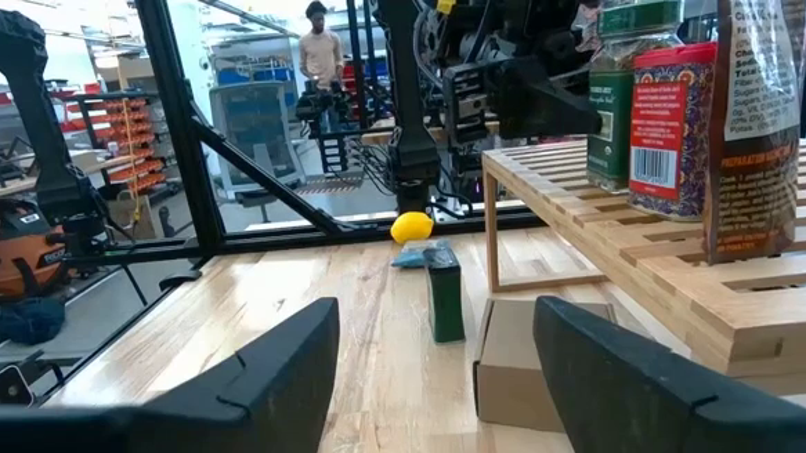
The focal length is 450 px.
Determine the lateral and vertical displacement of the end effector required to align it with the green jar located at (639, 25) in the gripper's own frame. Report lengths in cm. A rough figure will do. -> 12 to the right / 9 up
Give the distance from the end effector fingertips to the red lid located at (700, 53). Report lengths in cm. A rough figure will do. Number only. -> 18
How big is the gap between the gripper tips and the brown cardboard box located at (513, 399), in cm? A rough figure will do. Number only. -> 24
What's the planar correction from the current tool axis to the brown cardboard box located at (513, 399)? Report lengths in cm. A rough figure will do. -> 7 to the right / 16 down
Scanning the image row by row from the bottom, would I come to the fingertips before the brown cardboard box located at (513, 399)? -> no
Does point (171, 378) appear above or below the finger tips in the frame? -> below
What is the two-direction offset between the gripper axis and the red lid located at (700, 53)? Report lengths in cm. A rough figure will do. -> 12 to the right / 7 up
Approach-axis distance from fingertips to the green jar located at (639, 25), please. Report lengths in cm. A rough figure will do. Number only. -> 17
